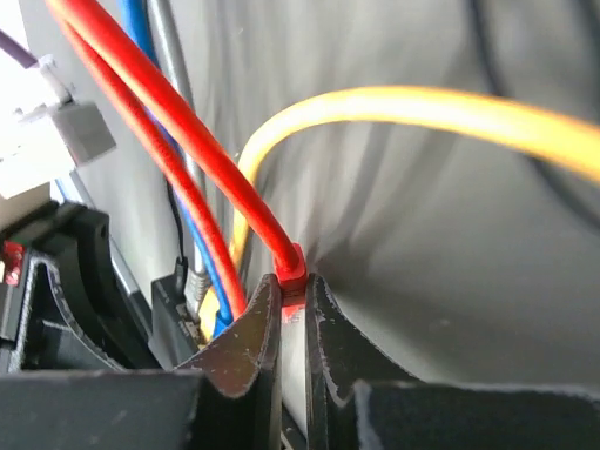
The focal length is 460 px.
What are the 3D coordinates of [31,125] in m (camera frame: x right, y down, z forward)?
(-0.106, -0.040, 0.182)

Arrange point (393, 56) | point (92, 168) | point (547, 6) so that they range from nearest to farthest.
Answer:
1. point (547, 6)
2. point (393, 56)
3. point (92, 168)

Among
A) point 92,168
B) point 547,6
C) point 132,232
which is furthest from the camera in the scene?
point 92,168

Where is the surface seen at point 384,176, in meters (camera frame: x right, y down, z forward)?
(0.021, -0.012, 0.114)

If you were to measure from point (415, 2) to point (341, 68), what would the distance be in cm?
2.7

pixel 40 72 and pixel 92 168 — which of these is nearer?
pixel 40 72

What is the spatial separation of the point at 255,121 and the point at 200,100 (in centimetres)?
4.3

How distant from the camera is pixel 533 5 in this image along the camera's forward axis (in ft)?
0.24

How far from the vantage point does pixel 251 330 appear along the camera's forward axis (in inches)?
3.81

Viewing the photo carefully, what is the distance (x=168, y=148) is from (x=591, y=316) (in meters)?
0.10

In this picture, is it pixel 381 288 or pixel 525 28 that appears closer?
pixel 525 28

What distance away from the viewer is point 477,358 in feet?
0.35

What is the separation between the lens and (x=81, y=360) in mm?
233

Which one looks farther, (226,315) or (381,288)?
(226,315)

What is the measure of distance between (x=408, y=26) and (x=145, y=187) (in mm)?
229

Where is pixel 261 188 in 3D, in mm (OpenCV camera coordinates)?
(-14, -13, 167)

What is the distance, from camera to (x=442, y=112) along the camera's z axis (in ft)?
0.27

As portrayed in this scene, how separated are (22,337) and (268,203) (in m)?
0.14

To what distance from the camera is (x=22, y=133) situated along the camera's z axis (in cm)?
18.3

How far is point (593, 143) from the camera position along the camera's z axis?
0.06 meters

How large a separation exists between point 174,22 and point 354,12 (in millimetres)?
107

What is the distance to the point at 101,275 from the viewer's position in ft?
0.81

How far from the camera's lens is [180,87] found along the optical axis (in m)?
0.19
